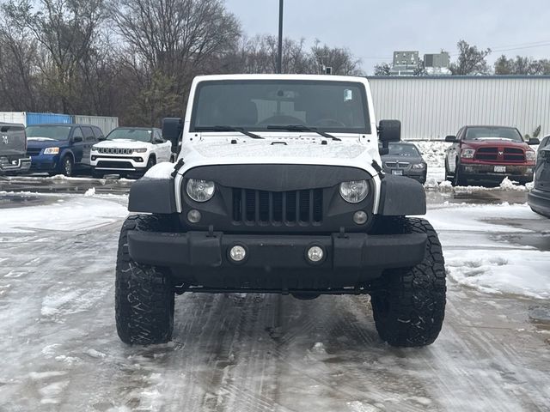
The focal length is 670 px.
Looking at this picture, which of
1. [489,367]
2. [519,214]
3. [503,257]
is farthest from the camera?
[519,214]

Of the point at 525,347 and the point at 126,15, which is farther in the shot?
the point at 126,15

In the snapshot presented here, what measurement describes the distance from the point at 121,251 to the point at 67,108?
45.8 meters

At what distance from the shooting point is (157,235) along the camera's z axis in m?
4.23

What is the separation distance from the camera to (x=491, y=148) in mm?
18328

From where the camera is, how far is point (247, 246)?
411 cm

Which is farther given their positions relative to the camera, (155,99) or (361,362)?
(155,99)

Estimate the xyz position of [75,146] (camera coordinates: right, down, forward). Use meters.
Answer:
(-6.33, -1.89, 21.17)

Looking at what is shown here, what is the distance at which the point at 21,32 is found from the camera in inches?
1876

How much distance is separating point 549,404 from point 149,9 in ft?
168

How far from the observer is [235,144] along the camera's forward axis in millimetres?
5047

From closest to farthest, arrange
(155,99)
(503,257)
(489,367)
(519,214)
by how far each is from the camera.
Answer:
(489,367), (503,257), (519,214), (155,99)

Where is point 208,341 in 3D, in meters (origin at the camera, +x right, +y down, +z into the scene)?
(-0.49, 1.00, 4.93)

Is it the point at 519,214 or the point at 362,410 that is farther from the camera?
the point at 519,214

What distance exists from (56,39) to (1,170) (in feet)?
111

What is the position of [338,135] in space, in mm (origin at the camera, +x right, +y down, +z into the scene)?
(525, -589, 5547)

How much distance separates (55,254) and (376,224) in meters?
5.07

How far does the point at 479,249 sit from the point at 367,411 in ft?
18.9

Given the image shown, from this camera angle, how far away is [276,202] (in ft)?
14.1

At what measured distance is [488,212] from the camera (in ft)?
44.2

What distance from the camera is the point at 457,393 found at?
156 inches

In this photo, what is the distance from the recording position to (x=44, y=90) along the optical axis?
4703cm

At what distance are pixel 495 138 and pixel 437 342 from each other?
15.4 metres
